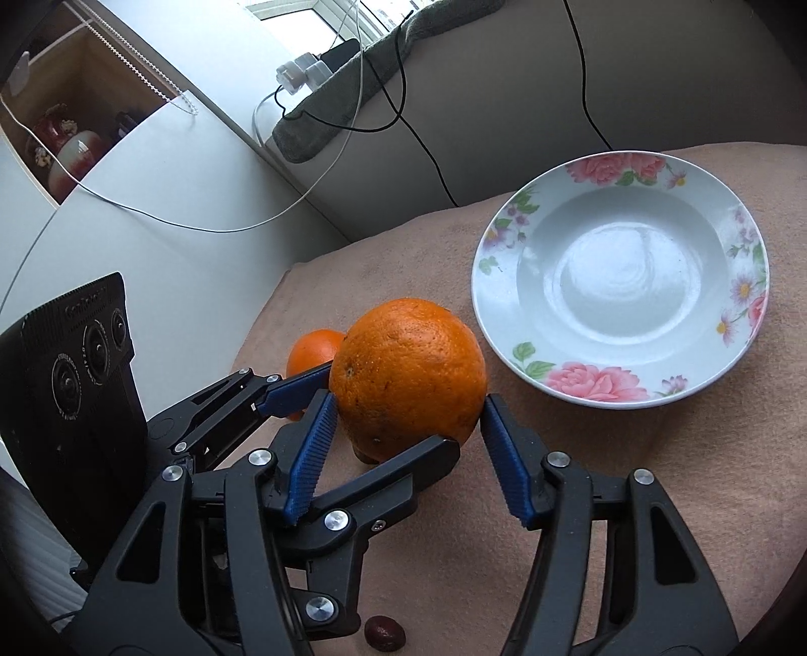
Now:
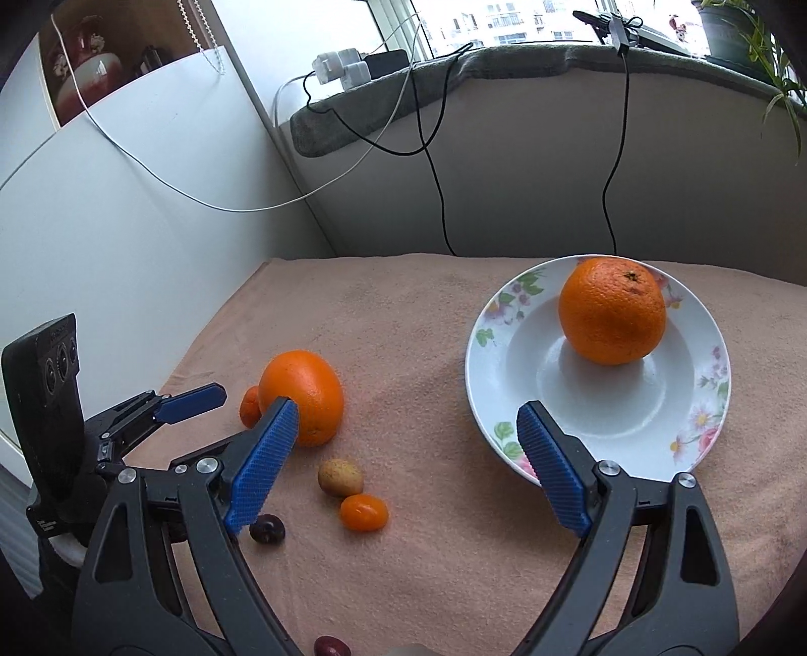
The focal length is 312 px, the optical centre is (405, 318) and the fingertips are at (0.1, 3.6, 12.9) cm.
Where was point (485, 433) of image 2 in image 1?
[503, 357]
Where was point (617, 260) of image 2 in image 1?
[606, 155]
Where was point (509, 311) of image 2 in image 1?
[509, 235]
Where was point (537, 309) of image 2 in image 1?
[538, 226]
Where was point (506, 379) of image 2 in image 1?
[519, 299]
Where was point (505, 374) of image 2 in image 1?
[517, 294]
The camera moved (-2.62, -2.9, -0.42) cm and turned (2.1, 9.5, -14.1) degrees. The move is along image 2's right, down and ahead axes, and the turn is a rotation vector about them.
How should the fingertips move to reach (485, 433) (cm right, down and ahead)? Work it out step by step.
In image 1: (503, 357)
Lens distortion: too large to triangulate
Depth ≈ 15.3 cm
Right of the camera ≈ 4.3 cm
Down from the camera ≈ 6.1 cm
Offset = (right, down, depth) - fingertips = (4.3, 6.1, 15.3) - (0.1, 3.6, 12.9) = (4.2, 2.5, 2.4) cm
Between the fingers? no
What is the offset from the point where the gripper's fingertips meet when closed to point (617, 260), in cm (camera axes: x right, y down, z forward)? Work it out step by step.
In image 1: (606, 155)
Lens distortion: too large to triangulate
Depth ≈ 16.3 cm
Right of the camera ≈ 13.6 cm
Down from the camera ≈ -3.7 cm
Offset = (right, down, depth) - fingertips = (13.6, -3.7, 16.3) - (0.1, 3.6, 12.9) = (13.5, -7.3, 3.4) cm
Between the fingers? no
